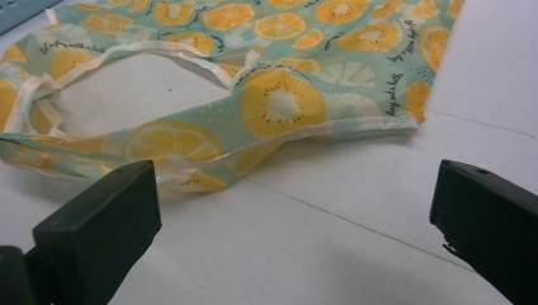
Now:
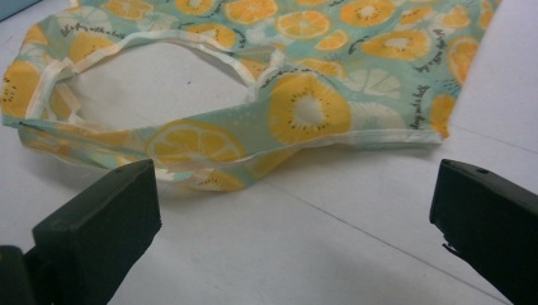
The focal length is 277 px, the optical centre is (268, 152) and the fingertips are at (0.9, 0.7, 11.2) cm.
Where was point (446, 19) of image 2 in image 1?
[416, 10]
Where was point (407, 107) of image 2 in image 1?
[382, 95]
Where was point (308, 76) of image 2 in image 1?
[281, 71]
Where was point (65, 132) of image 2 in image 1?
[42, 143]
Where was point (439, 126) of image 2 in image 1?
[415, 111]
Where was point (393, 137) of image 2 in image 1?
[371, 125]
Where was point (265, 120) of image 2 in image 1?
[239, 115]
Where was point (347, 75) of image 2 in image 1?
[323, 70]
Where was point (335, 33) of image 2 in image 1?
[311, 32]
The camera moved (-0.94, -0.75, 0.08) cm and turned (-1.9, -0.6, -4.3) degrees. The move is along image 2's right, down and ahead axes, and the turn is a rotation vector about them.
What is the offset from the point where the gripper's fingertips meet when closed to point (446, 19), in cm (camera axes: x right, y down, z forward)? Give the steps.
In image 1: (416, 10)
Lens distortion: small
Without the rotation = (416, 10) rotated by (1.9, 0.6, 4.3) degrees = (433, 9)
Disparity in x = 433 - 446 = -13 px
Pixels from centre = 433 - 268 = 165 px
Depth = (focal length * move right - pixels from centre * move ahead) / disparity = (277 * (-0.94) - 165 * 0.08) / (-13) = (-260.38 - 13.2) / (-13) = -273.58 / (-13) = 21.0 cm
Right of the camera: about 13.6 cm
Down from the camera: about -10.2 cm
From the fingertips = (right, down, depth) - fingertips = (13.6, -10.2, 21.0) - (0.9, 0.7, 11.2) = (12.7, -10.9, 9.8) cm
Between the fingers? no
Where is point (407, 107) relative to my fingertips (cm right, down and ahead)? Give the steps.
In image 1: (382, 95)
Lens distortion: small
Without the rotation = (382, 95) rotated by (1.9, 0.6, 4.3) degrees = (391, 94)
Disparity in x = 391 - 407 = -16 px
Pixels from centre = 391 - 268 = 123 px
Depth = (focal length * move right - pixels from centre * move ahead) / disparity = (277 * (-0.94) - 123 * 0.08) / (-16) = (-260.38 - 9.84) / (-16) = -270.22 / (-16) = 16.9 cm
Right of the camera = (x - centre x) * depth / focal length = (407 - 268) * 16.9 / 277 = 8.5 cm
Down from the camera = (y - centre y) * depth / focal length = (107 - 152) * 16.9 / 277 = -2.7 cm
From the fingertips = (right, down, depth) - fingertips = (8.5, -2.7, 16.9) - (0.9, 0.7, 11.2) = (7.6, -3.4, 5.7) cm
Between the fingers? no
